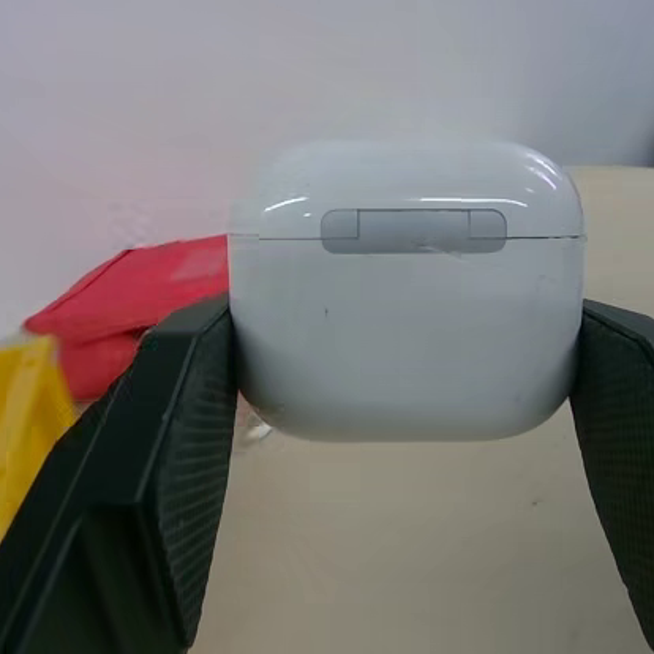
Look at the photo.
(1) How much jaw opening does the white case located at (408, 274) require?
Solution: 5 cm
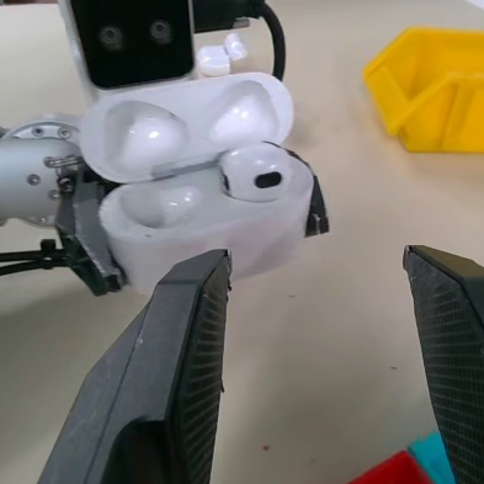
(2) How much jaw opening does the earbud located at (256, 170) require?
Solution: 2 cm
